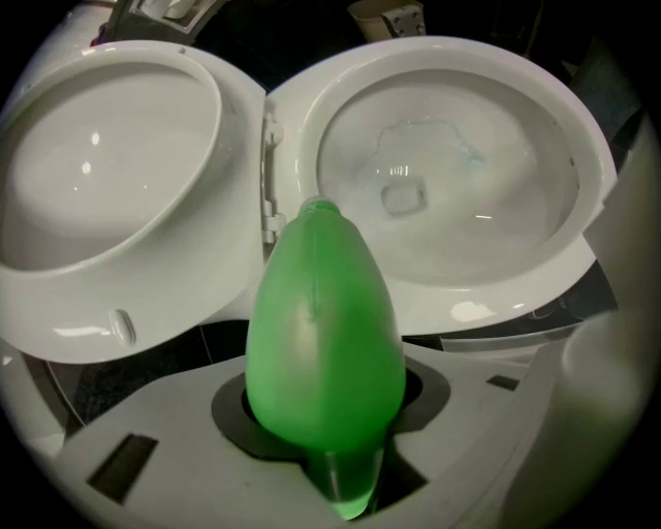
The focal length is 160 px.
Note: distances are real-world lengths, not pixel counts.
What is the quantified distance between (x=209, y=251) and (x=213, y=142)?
3.64 inches

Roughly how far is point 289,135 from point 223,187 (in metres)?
0.129

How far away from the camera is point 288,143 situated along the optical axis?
179 millimetres

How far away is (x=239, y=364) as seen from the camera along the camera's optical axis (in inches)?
2.68

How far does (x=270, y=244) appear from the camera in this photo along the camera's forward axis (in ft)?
0.608

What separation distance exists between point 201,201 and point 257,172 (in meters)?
0.079

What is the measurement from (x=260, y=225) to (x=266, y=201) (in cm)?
3.4

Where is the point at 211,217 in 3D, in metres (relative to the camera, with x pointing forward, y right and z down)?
(0.112, -0.099, -0.037)

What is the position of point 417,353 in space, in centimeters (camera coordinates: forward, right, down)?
(6.9, 4.8, 4.9)

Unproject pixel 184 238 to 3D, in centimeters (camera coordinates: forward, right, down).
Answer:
(9.5, -11.1, -1.8)

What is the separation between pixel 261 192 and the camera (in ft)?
0.539

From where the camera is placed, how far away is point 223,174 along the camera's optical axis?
0.115 meters

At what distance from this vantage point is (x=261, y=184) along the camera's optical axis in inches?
6.42

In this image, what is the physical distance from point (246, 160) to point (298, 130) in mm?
91

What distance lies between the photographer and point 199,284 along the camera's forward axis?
0.357 ft

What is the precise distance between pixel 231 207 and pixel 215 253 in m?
0.046

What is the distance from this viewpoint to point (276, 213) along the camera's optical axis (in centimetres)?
19.1

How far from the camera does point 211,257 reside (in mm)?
116
